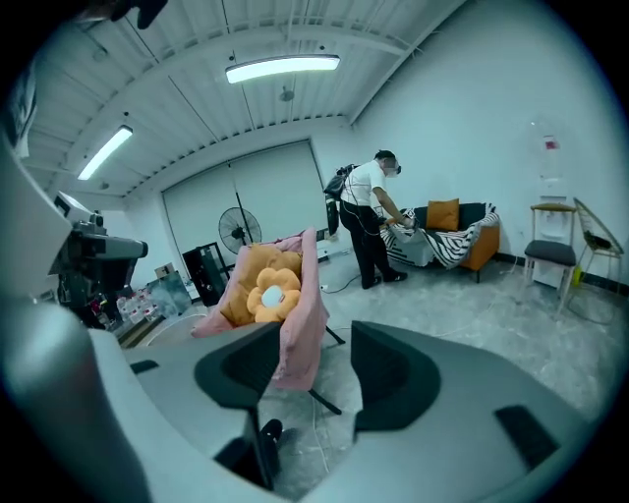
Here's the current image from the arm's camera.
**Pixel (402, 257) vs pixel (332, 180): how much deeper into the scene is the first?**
approx. 0.41 m

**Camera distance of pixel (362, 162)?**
approx. 2.78 m

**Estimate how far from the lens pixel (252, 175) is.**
approx. 2.69 m

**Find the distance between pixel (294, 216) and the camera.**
approx. 2.97 m

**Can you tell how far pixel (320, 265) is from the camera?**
approx. 2.72 m

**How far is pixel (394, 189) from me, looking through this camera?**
approx. 2.34 m

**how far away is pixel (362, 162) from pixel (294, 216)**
approx. 1.84 m

